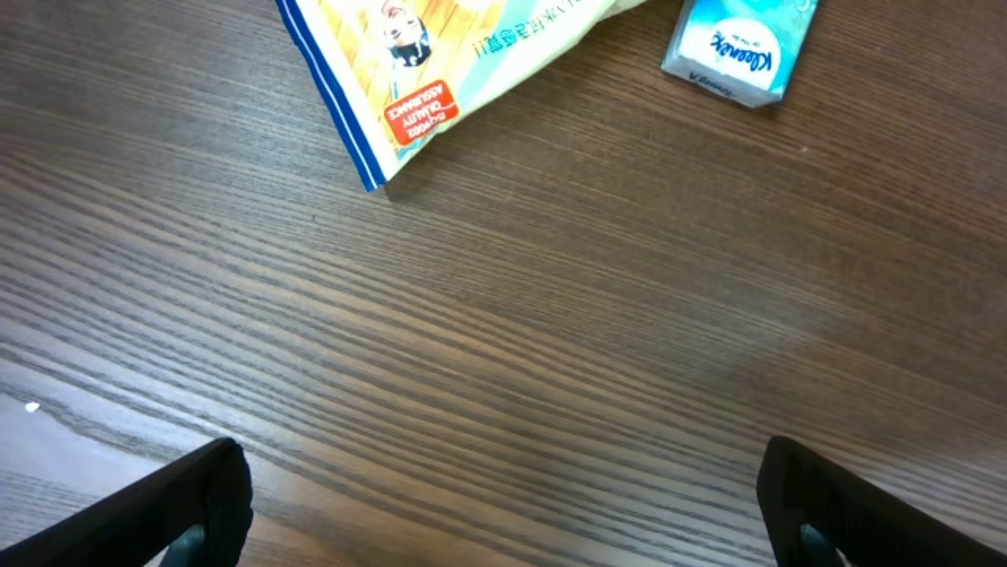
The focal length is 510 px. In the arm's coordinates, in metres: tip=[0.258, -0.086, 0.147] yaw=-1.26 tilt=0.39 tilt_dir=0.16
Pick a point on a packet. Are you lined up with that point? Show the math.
Packet: at (414, 60)
Spot straight below the gripper: (482, 329)
Gap right in the picture ≈ -0.028 m
Gap up in the picture ≈ 0.114 m
Picture right, in the arm's axes = (cos(yaw), sin(yaw)) = (cos(-1.26), sin(-1.26)) = (0.306, -0.952)
Picture up, in the arm's axes = (-sin(yaw), cos(yaw)) = (0.952, 0.306)
Move = gap right × picture right + gap up × picture up = -0.028 × (0.306, -0.952) + 0.114 × (0.952, 0.306) = (0.100, 0.062) m
New position = tip + move = (0.258, -0.086) + (0.100, 0.062) = (0.358, -0.024) m
Length of the move = √(0.100² + 0.062²) = 0.118 m
Lined up (within 0.02 m)? 0.118 ≥ 0.02, so no
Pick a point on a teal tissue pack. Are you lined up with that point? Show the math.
Teal tissue pack: at (740, 37)
Spot straight below the gripper: (482, 329)
Gap right in the picture ≈ 0.111 m
Gap up in the picture ≈ 0.132 m
Picture right, in the arm's axes = (cos(yaw), sin(yaw)) = (cos(-1.26), sin(-1.26)) = (0.306, -0.952)
Picture up, in the arm's axes = (-sin(yaw), cos(yaw)) = (0.952, 0.306)
Move = gap right × picture right + gap up × picture up = 0.111 × (0.306, -0.952) + 0.132 × (0.952, 0.306) = (0.160, -0.065) m
New position = tip + move = (0.258, -0.086) + (0.160, -0.065) = (0.418, -0.151) m
Length of the move = √(0.160² + (-0.065)²) = 0.173 m
Lined up (within 0.02 m)? 0.173 ≥ 0.02, so no
